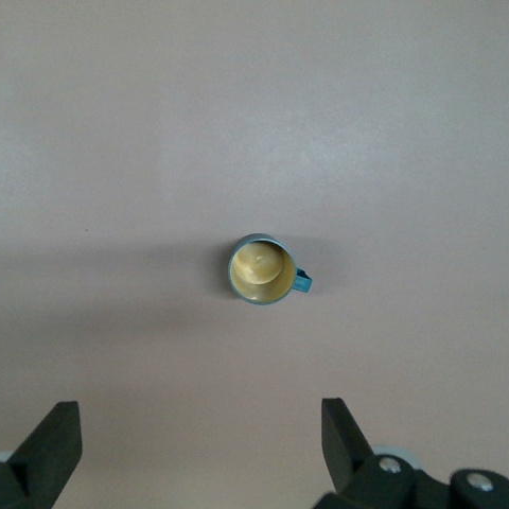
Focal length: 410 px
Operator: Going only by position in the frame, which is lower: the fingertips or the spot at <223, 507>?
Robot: The spot at <223, 507> is lower in the frame.
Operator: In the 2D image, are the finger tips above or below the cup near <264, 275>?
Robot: In the 2D image, the finger tips are below the cup near <264, 275>.
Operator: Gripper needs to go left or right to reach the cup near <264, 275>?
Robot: Right!
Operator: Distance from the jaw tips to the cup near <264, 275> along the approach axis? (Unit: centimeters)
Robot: 42.6 cm along the approach axis.
